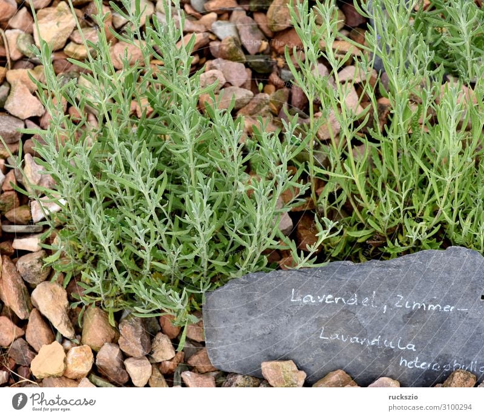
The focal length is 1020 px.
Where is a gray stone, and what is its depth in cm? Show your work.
Location: (134, 337)
Endpoints: (127, 315), (139, 356)
Apparent size = sqrt((139 - 127)**2 + (356 - 315)**2) = 43 px
Actual size ~ 4.0 cm
Distance = focal length * actual size / apparent size = 1020 * 4.0 / 43 = 94.9 cm
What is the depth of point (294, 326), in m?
0.939
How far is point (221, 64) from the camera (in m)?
1.061
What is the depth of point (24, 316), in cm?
96.8
